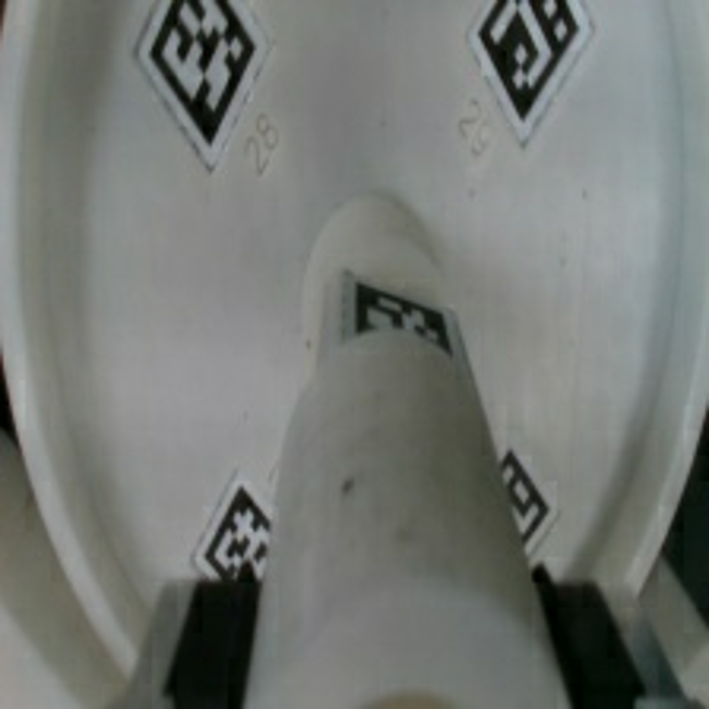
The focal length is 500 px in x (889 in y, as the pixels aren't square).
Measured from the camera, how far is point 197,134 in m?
0.134

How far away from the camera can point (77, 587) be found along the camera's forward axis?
14.6 cm

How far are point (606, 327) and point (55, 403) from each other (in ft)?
0.525

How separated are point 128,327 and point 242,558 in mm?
54

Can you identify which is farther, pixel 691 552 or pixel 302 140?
pixel 691 552

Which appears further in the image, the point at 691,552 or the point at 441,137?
the point at 691,552

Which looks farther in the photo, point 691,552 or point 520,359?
point 691,552

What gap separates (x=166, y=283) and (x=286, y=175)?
39 mm

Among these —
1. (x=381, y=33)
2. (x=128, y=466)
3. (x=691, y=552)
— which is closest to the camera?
(x=381, y=33)

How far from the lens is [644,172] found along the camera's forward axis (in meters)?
0.143

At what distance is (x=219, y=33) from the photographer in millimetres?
129

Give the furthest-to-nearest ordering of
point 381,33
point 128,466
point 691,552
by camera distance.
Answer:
point 691,552 → point 128,466 → point 381,33

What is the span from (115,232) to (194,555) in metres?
0.062

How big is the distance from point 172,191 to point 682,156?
14.3 cm

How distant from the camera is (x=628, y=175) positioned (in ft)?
0.469

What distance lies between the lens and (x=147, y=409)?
0.150 meters

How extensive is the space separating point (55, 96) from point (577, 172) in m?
0.139

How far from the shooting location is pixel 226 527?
0.526 ft

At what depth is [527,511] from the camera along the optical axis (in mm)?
165

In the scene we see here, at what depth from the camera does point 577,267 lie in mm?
148

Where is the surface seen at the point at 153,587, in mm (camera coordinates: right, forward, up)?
(-67, 162, -43)

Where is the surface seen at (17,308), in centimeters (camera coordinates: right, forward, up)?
(-8.9, 13.0, 0.6)

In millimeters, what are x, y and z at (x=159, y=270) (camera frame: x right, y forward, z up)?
(-56, 141, 12)
